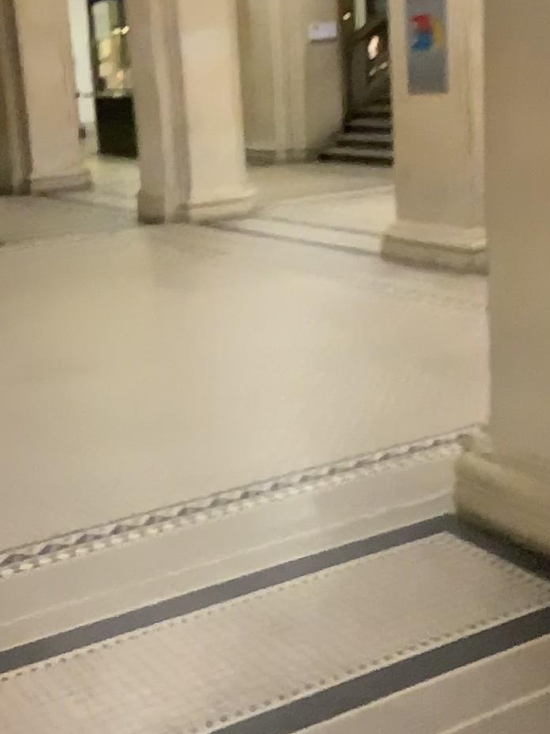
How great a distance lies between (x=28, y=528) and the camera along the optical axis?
418cm

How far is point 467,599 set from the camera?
3.51m

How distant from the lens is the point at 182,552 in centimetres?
393

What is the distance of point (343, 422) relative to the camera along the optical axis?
5008 millimetres

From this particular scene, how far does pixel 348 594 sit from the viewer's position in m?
3.58

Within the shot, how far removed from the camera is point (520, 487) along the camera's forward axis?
385 centimetres

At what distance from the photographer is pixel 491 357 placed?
12.8 feet

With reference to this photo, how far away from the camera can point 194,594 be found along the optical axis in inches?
143
